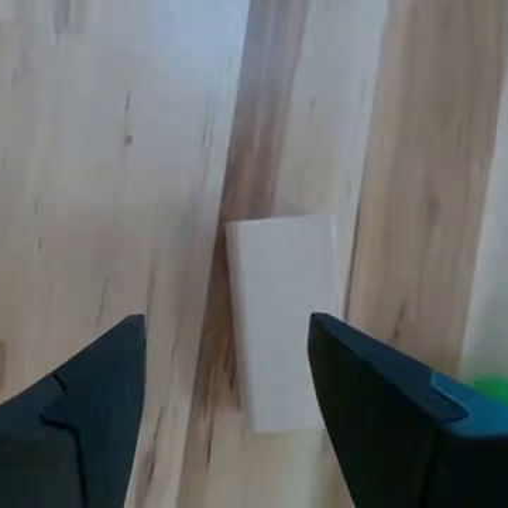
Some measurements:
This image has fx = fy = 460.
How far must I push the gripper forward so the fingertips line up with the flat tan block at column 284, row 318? ~21 mm
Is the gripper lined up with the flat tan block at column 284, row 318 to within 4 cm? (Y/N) Y
